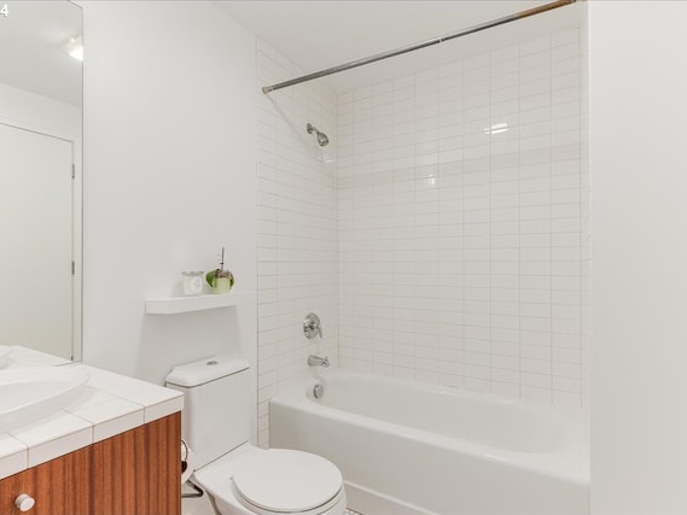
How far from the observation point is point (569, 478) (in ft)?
4.71

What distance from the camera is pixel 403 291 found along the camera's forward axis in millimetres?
2603

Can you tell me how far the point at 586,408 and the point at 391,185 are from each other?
172 centimetres

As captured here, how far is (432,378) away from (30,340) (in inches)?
83.0

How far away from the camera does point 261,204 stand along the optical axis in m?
2.17

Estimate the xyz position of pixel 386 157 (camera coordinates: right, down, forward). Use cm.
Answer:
(30, -70, 269)

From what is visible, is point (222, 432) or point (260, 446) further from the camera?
point (260, 446)

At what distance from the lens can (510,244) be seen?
227cm

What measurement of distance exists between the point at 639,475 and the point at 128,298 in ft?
5.23

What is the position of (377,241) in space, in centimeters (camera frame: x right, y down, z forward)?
(24, -11, 272)

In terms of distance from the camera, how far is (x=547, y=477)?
1465 millimetres

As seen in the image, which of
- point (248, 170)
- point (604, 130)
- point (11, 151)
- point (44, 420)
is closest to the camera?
point (604, 130)

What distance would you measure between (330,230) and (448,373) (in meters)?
1.26

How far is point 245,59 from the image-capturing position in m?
2.08

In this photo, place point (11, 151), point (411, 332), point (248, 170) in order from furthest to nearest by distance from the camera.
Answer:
point (411, 332) → point (248, 170) → point (11, 151)

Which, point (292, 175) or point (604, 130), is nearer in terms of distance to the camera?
point (604, 130)

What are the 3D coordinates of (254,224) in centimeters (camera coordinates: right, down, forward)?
(-50, -18, 212)

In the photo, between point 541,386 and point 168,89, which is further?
point 541,386

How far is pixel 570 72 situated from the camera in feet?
6.90

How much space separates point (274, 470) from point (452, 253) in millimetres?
1604

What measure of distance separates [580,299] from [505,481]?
3.51 ft

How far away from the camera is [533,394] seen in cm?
221

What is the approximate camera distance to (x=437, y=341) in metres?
2.49
